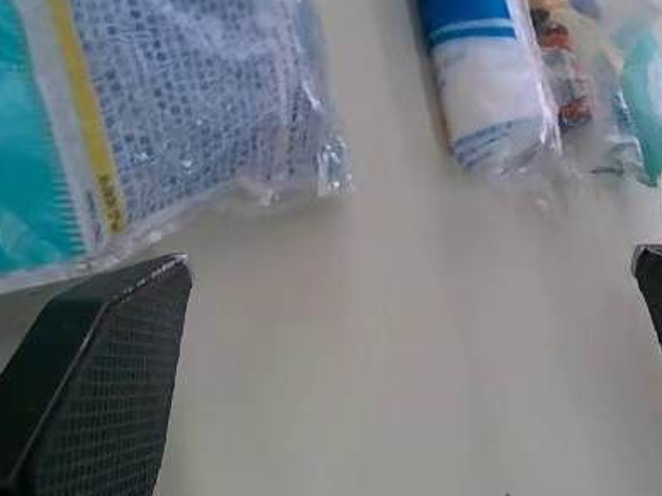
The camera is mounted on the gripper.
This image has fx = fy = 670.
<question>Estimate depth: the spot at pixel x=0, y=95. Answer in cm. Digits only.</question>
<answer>8.8</answer>
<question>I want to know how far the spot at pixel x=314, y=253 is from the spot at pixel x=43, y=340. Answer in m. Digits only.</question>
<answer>0.089</answer>
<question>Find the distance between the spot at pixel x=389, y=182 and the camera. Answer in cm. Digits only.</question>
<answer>19.1</answer>
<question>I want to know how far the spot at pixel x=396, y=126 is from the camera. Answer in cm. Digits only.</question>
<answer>20.2</answer>
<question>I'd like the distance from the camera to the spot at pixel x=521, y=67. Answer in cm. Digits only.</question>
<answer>20.2</answer>
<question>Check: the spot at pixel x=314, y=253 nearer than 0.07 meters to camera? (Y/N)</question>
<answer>N</answer>
